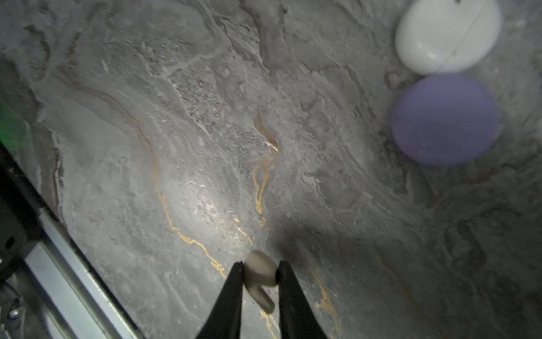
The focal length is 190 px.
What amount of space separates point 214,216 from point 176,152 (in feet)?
0.179

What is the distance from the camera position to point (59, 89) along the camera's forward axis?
0.167 m

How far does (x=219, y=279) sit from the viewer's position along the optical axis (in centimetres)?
13.5

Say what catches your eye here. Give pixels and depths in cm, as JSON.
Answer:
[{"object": "white case", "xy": [445, 35], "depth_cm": 10.4}, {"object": "tabletop", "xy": [176, 132], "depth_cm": 14.7}, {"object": "lilac case", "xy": [442, 123], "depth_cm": 10.1}]

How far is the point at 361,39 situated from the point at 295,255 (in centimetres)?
14.6

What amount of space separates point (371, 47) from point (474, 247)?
133 mm

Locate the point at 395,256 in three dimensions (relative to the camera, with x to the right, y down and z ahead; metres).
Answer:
(0.085, 0.054, 0.119)

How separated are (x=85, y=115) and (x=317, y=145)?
0.631ft

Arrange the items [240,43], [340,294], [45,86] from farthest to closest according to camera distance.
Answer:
1. [45,86]
2. [240,43]
3. [340,294]

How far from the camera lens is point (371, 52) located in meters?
0.129

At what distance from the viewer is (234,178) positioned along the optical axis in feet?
0.452

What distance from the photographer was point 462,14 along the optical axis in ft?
0.337

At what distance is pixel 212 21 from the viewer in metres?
0.148

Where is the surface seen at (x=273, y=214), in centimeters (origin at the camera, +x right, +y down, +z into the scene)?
(0.8, 3.2, 13.2)

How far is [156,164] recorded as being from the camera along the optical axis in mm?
148

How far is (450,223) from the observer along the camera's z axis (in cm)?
11.6

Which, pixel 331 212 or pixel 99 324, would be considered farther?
pixel 99 324

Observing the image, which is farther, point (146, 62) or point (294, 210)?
point (146, 62)
